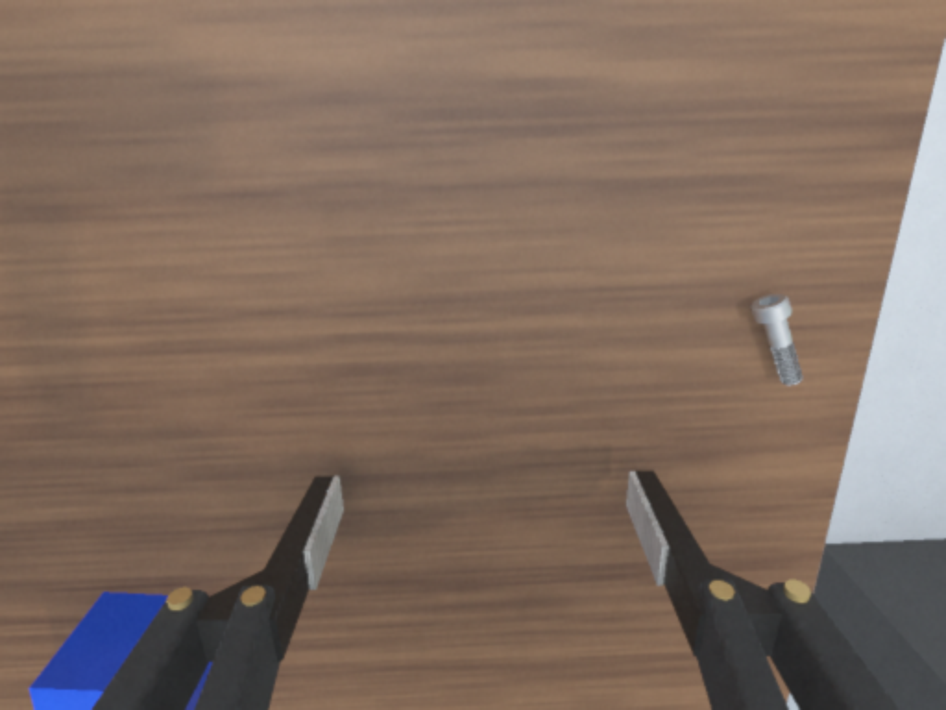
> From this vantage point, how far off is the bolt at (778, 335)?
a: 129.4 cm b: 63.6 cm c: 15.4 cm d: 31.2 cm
c
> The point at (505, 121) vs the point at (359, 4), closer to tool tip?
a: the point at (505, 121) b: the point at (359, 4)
a
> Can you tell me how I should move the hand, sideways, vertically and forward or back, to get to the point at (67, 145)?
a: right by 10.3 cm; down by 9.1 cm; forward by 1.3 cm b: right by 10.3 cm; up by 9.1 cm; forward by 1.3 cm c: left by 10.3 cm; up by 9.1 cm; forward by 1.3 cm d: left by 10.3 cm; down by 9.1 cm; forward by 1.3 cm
c
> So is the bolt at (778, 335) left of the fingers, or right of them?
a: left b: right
b
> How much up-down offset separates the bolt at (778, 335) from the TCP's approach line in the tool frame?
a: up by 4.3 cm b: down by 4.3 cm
a
